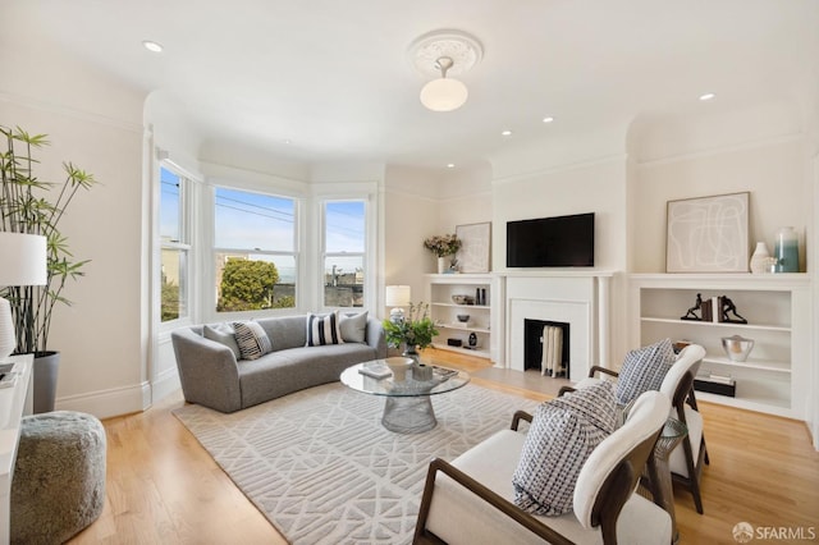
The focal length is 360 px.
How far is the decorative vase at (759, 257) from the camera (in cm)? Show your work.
Edge pixels: (762, 241), (759, 273)
Real size ≈ 30.1 cm
Size in pixels = √((762 − 759)² + (273 − 241)²) = 32 px
Depth = focal length × real size ÷ size in pixels = 360 × 30.1 ÷ 32 = 338.6 cm
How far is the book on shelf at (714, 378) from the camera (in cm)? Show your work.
Edge pixels: (695, 376), (734, 381)
Real size ≈ 39.5 cm
Size in pixels = √((734 − 695)² + (381 − 376)²) = 39 px
Depth = focal length × real size ÷ size in pixels = 360 × 39.5 ÷ 39 = 364.6 cm
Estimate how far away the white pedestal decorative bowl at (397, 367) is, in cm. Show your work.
Edge pixels: (384, 361), (414, 361)
Real size ≈ 25.2 cm
Size in pixels = 414 − 384 = 30 px
Depth = focal length × real size ÷ size in pixels = 360 × 25.2 ÷ 30 = 302.4 cm
